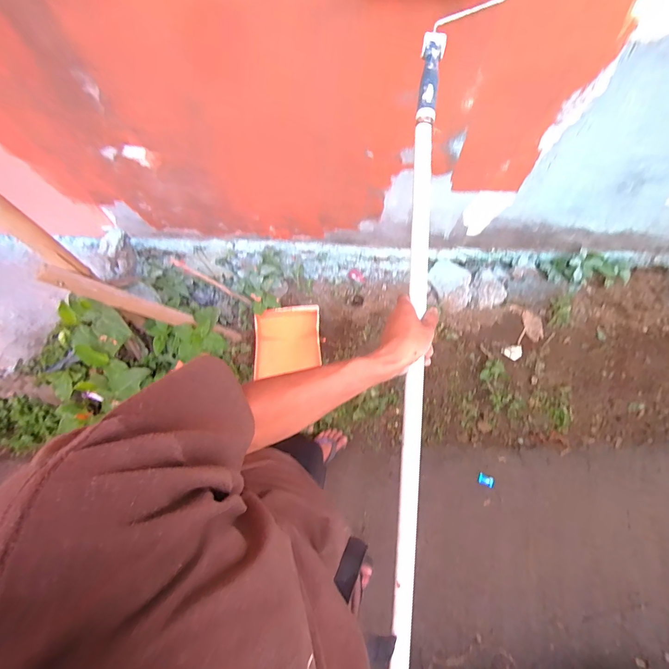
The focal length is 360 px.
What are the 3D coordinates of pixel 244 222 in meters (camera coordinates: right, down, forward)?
(-0.392, -0.484, 1.576)

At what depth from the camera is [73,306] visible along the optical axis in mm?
1343

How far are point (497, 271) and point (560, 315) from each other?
0.323 metres

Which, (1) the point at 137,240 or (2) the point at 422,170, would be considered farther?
(1) the point at 137,240

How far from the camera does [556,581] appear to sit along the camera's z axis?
1.310 m

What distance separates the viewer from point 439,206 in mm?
1333

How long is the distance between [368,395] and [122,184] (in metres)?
1.210

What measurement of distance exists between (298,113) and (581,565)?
185.4 cm

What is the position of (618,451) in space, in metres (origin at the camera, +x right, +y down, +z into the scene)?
(1.121, 0.463, 1.437)

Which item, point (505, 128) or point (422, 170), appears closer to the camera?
point (422, 170)

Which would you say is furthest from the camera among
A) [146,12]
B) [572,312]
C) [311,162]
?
[572,312]

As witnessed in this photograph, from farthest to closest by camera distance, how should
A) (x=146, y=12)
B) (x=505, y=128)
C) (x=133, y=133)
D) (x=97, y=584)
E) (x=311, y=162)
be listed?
(x=311, y=162), (x=133, y=133), (x=505, y=128), (x=146, y=12), (x=97, y=584)

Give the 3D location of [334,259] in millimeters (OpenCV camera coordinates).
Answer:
(-1, -345, 1678)

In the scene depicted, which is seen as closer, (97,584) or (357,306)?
(97,584)

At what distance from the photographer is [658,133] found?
1.008 meters

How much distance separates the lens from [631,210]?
1.338m

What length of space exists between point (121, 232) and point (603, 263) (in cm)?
207.5

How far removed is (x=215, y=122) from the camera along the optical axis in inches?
46.17

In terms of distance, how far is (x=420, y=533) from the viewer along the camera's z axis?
1396 mm

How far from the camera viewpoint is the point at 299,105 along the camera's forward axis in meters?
1.130

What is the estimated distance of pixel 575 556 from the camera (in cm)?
133.6

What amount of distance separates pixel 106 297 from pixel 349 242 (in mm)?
962

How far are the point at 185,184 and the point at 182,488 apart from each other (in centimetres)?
143.5
